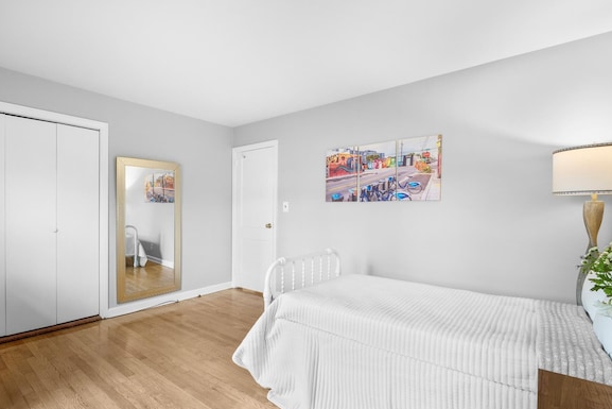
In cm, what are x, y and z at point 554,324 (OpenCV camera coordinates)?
(130, 63, 166)

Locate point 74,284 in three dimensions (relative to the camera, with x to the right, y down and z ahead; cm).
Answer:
(-233, 80, 301)

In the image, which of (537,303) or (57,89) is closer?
(537,303)

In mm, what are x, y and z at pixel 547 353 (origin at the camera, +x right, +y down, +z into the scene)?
(1016, 627, 1336)

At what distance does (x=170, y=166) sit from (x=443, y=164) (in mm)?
3039

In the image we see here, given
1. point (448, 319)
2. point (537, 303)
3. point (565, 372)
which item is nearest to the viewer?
point (565, 372)

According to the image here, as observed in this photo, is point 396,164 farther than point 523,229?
Yes

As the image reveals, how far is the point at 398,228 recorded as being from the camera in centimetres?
301

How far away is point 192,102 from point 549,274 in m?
3.68

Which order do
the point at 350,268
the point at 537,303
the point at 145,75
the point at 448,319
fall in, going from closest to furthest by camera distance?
1. the point at 448,319
2. the point at 537,303
3. the point at 145,75
4. the point at 350,268

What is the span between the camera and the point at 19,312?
267cm

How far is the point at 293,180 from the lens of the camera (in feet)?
12.6

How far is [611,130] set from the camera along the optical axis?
216cm

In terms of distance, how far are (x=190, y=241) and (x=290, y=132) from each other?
6.33 ft

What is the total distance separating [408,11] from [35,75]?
323 centimetres

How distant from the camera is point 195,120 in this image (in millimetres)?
4096

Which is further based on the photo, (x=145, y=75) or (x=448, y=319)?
(x=145, y=75)

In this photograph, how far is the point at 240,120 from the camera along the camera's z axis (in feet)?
13.8

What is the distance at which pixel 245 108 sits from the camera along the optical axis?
12.2 feet

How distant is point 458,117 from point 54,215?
381cm

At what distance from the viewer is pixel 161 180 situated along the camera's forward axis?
12.1 feet

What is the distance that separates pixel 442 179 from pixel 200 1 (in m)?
2.27

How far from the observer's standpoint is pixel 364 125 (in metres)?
3.28
